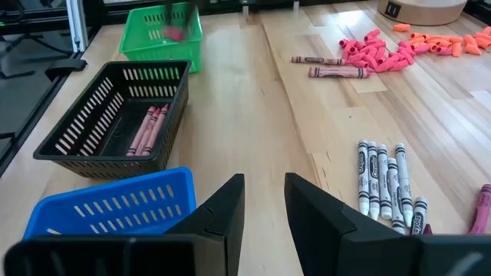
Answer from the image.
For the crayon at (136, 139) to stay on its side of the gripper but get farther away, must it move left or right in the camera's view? Left
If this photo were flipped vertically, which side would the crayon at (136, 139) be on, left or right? Left
